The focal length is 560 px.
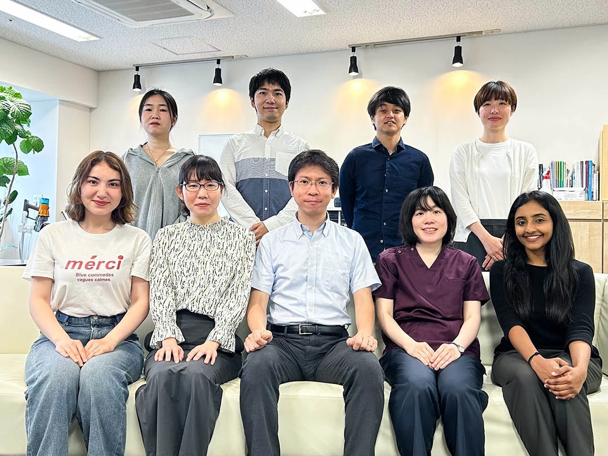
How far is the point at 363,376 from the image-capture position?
182cm

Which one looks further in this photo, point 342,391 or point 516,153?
point 516,153

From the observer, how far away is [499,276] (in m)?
2.13

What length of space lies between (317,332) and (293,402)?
302mm

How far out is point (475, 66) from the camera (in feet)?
17.1

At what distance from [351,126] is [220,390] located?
162 inches

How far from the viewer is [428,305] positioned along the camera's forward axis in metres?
2.11

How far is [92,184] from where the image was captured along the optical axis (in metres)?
2.11

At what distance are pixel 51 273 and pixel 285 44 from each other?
13.2 feet

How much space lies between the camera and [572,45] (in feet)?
16.2

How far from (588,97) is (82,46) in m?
4.88

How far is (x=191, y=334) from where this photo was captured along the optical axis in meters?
2.07

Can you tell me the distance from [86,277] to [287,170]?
1.10m

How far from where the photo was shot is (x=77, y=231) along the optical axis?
7.02 ft

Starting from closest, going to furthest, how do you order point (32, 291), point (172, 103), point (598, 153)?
point (32, 291), point (172, 103), point (598, 153)

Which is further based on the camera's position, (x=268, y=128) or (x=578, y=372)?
(x=268, y=128)

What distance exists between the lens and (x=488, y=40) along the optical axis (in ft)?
16.9

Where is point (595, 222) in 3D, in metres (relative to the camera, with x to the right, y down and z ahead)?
(2.31, -0.04, 4.38)

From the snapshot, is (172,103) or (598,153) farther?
(598,153)

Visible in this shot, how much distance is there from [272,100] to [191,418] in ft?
5.32

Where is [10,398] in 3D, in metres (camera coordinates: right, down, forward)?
(-0.99, 0.58, 1.90)

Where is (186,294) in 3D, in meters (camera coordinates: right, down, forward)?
(-0.45, 0.25, 2.12)

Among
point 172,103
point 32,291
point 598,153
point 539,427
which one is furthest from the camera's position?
point 598,153
